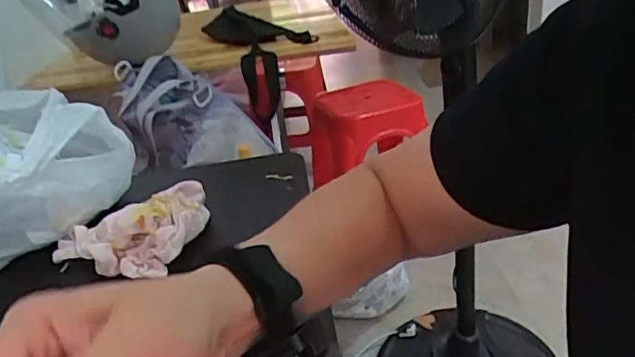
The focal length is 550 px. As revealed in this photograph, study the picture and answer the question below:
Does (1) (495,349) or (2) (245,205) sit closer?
(2) (245,205)

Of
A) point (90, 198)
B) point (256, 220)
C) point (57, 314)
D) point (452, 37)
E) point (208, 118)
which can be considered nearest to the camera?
point (57, 314)

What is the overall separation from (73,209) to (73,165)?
0.163 ft

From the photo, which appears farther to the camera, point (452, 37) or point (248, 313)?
point (452, 37)

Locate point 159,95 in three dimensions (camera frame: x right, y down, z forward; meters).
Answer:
(-0.290, -0.153, 1.008)

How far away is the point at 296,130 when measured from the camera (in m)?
2.69

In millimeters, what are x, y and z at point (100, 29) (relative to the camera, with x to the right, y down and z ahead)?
(-496, -343, 1255)

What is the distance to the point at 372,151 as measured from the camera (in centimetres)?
179.0

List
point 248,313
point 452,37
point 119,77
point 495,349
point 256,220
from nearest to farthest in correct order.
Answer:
1. point 248,313
2. point 256,220
3. point 452,37
4. point 119,77
5. point 495,349

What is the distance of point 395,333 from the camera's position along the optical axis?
4.731ft

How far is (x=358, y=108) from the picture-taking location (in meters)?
1.67

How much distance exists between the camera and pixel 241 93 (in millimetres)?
2904

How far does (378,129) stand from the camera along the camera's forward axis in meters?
1.70

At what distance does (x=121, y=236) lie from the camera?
567mm

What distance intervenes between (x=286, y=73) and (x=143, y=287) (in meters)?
2.12

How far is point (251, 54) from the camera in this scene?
132.2 centimetres

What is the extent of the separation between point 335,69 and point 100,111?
7.591 feet

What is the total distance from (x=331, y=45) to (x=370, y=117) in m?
0.40

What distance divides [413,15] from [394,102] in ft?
2.48

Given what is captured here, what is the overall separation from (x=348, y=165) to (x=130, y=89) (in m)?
0.77

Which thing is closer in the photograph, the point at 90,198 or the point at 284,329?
the point at 284,329

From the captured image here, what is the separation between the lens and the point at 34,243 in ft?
1.97

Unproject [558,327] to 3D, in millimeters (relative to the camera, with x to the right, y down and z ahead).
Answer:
(672, 415, 1526)
